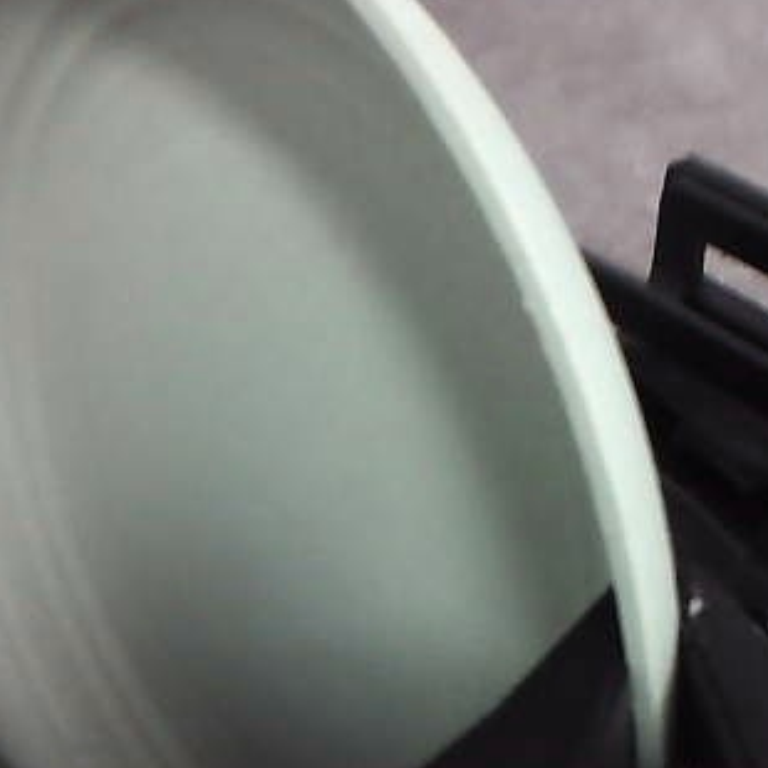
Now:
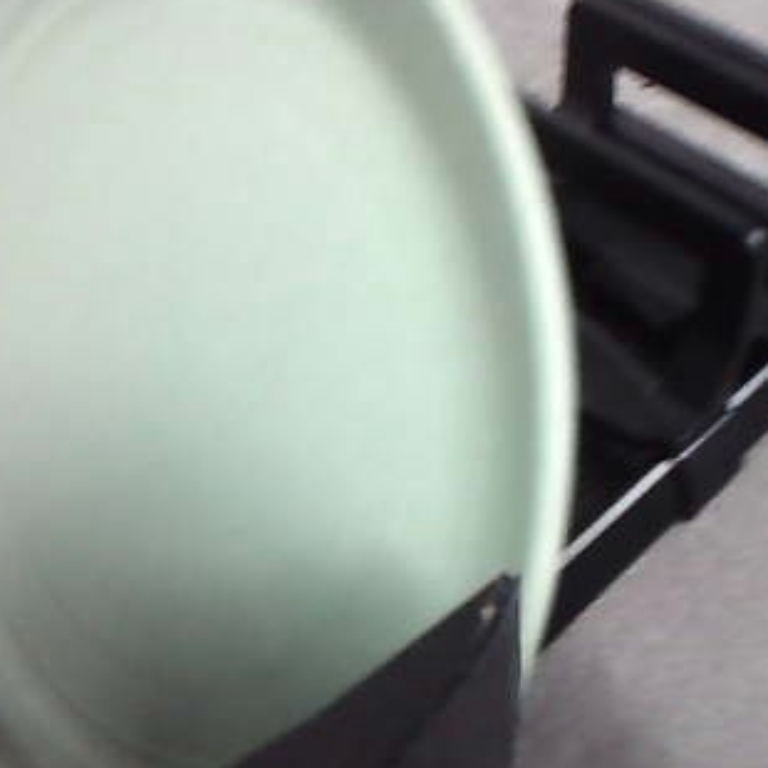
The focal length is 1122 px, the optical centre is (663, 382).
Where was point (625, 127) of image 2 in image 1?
[713, 302]
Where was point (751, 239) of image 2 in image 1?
out of view
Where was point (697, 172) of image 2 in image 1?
out of view
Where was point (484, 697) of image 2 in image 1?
on the gripper
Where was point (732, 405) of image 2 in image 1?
out of view
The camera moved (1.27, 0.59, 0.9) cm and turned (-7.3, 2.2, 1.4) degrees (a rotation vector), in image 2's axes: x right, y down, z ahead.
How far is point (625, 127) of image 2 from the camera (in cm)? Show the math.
Same point in image 1: (713, 302)
Lens distortion: small
With the camera's turn undone = (713, 302) rotated by (7.3, -2.2, -1.4) degrees = (667, 156)
Shift in x = 667 − 625 = 42 px
Pixels from centre = 667 − 663 = 4 px
Depth = (focal length × move right − pixels from centre × move ahead) / shift = (1122 × 1.27 − 4 × 0.9) / 42 = (1424.94 − 3.6) / 42 = 1421.34 / 42 = 33.8 cm
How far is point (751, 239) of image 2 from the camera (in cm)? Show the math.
Same point in image 1: out of view, so can't triangulate
Depth by eye ≈ 25.6 cm
